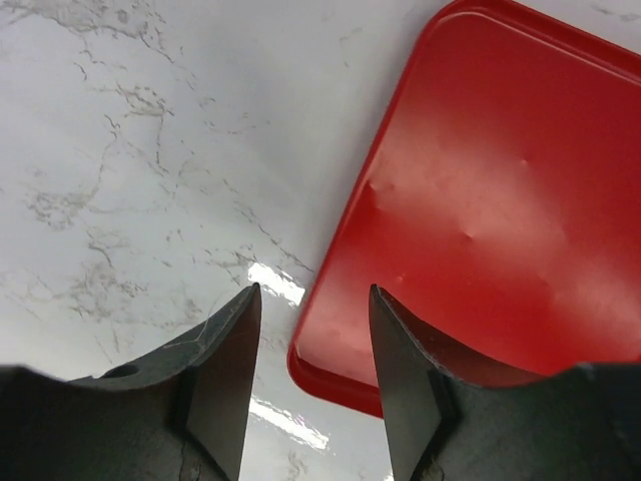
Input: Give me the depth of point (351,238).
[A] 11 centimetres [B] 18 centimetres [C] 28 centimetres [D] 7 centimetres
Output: B
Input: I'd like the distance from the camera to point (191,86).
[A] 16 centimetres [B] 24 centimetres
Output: A
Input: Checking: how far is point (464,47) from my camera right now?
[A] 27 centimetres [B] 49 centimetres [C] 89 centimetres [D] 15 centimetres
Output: D
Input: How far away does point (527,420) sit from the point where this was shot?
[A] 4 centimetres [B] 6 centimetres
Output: A
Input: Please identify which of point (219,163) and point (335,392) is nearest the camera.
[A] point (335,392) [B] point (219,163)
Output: B
